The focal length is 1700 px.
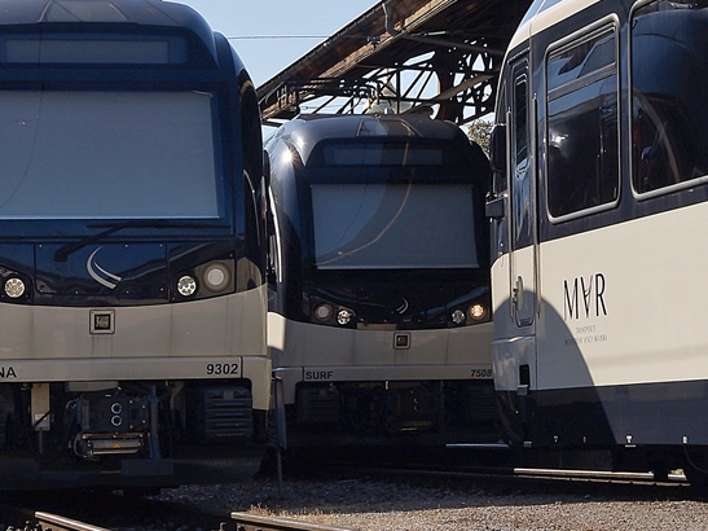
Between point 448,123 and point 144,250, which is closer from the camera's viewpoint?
point 144,250

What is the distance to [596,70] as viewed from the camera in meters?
11.6

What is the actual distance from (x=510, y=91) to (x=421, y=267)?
12.2ft

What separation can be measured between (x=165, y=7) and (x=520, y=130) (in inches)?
111

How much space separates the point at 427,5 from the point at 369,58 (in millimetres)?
1545

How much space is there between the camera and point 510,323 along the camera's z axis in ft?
44.0

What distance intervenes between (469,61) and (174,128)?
1649 cm

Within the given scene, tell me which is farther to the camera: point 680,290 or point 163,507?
point 163,507

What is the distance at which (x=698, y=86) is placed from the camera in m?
10.2

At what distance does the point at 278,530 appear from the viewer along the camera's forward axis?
402 inches

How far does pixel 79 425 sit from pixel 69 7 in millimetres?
2951

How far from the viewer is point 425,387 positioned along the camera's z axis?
53.5ft

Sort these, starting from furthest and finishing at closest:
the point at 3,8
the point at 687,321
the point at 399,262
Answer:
the point at 399,262
the point at 3,8
the point at 687,321

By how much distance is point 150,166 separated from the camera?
11.9 m

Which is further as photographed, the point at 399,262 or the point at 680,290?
the point at 399,262

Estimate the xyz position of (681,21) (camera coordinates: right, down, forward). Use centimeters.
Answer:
(201, -150, 1037)

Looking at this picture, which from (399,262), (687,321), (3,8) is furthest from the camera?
(399,262)

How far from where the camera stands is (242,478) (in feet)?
39.4

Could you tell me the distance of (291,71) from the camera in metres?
32.3

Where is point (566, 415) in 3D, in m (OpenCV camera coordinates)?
(1.53, 1.08, 12.19)

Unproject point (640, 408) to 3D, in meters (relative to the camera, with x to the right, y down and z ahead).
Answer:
(1.85, 0.93, 10.92)

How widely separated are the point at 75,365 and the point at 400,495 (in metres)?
3.48

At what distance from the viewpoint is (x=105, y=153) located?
11.8 m
